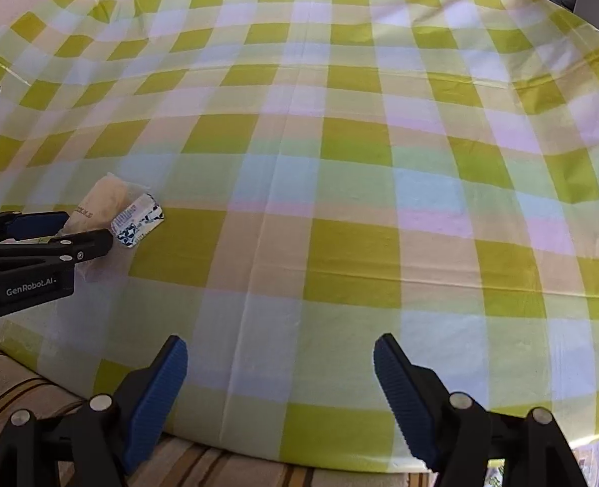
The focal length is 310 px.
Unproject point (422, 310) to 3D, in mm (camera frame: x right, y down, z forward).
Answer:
(71, 37, 164)

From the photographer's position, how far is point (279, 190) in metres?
0.210

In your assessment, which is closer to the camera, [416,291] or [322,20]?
[416,291]

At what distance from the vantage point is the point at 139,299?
0.169 meters

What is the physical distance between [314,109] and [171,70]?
0.209 meters

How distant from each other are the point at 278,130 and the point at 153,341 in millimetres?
187

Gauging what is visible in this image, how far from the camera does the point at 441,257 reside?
0.598 ft

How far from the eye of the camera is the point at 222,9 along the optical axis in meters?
0.370

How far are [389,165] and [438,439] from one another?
0.653 feet

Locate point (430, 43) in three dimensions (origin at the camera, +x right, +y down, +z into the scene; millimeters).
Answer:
(174, -261, 315)

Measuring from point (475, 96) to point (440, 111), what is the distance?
62 millimetres

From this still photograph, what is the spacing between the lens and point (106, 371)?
14.4 centimetres

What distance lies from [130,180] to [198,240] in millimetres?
95

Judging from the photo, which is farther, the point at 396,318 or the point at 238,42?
the point at 238,42

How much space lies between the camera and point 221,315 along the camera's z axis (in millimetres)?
164

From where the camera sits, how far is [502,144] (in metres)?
0.241

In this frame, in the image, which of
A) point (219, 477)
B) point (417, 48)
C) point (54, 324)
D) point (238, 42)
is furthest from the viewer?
point (238, 42)

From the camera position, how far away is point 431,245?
0.187 metres

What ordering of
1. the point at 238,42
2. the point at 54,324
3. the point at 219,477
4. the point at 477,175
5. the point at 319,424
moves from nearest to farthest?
the point at 219,477 → the point at 319,424 → the point at 54,324 → the point at 477,175 → the point at 238,42

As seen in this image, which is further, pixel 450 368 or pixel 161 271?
pixel 161 271

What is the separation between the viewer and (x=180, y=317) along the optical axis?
163 millimetres

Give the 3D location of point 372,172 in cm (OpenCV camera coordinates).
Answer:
(5.4, -5.2, 22.0)

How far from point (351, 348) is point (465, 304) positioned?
7.7 cm
